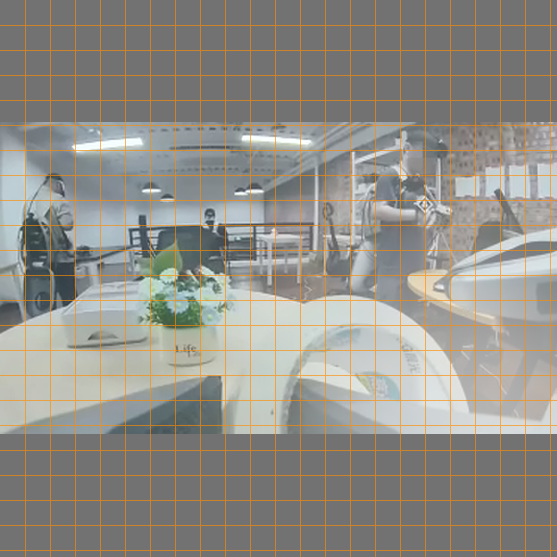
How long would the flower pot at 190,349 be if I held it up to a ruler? 4.3 in
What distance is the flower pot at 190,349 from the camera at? 15.6 in
